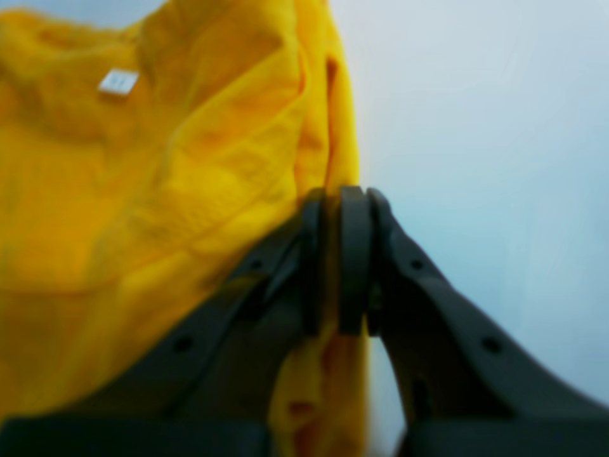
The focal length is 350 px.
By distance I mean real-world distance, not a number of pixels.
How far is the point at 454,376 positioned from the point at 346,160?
86mm

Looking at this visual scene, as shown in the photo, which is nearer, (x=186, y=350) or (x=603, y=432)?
(x=603, y=432)

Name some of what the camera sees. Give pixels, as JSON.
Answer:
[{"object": "orange-yellow t-shirt", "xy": [120, 209]}]

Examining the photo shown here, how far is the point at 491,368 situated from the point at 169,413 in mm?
50

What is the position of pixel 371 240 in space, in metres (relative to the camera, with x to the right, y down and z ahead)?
(0.019, 0.003, 0.095)

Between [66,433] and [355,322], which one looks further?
[355,322]

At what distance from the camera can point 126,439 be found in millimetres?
41

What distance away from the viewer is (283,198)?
0.414 feet

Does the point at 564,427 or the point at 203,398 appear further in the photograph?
the point at 203,398

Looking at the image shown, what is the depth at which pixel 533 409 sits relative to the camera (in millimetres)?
46

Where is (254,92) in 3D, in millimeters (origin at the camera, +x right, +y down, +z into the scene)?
(-18, -50, 130)

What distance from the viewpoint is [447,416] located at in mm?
63

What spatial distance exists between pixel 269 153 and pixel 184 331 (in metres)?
0.075

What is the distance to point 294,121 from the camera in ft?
0.415

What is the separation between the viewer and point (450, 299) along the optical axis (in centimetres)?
6.9

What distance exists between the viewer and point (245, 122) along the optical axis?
0.129 m

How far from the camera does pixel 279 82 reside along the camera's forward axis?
129 millimetres

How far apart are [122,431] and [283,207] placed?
0.298 feet
